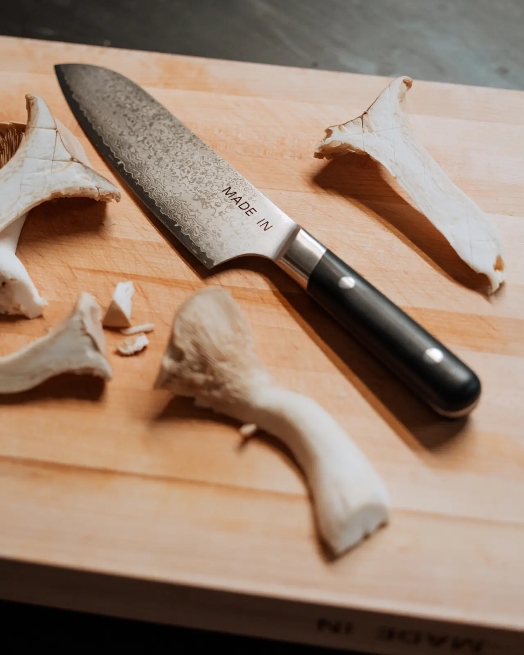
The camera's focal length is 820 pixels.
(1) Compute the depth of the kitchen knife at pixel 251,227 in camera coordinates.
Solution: ~0.428 m
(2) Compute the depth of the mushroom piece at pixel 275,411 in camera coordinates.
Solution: ~0.372 m
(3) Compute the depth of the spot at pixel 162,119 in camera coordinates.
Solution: ~0.470 m
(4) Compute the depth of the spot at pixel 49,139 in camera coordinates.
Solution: ~0.430 m
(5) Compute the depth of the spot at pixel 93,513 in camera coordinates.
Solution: ~0.364 m
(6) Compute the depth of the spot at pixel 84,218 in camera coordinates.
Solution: ~0.448 m
